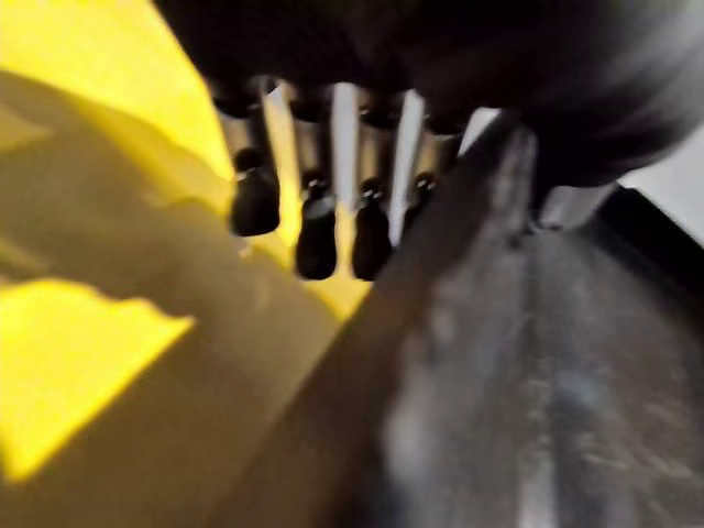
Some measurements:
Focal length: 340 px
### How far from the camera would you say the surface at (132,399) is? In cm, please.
Roughly 13.8 cm

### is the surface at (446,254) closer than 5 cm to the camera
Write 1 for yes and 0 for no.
0

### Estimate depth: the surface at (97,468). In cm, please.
Roughly 13.9 cm

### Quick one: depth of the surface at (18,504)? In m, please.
Roughly 0.132 m

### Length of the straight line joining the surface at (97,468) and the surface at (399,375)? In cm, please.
Roughly 14.7 cm

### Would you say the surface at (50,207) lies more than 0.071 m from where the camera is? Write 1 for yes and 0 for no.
1

